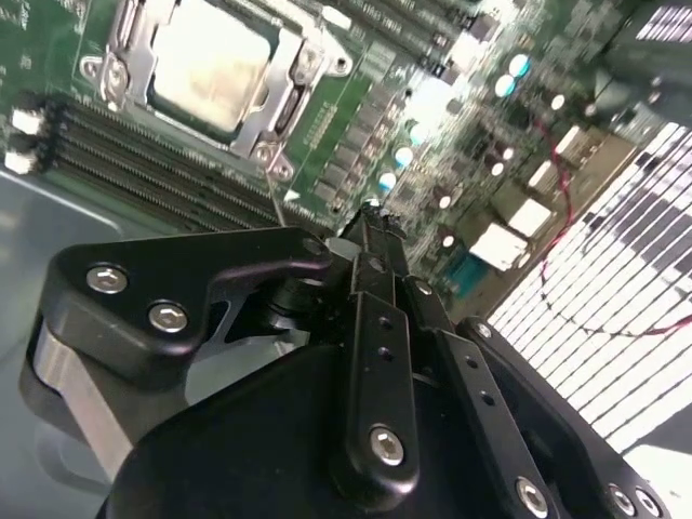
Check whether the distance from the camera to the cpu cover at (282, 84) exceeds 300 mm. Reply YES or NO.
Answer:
NO
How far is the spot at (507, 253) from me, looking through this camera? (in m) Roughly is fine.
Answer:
0.20 m
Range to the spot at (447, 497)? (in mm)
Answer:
65 mm
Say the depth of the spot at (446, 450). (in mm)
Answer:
75 mm
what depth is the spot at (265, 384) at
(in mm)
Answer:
72 mm
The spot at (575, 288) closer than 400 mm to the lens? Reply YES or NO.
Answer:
YES
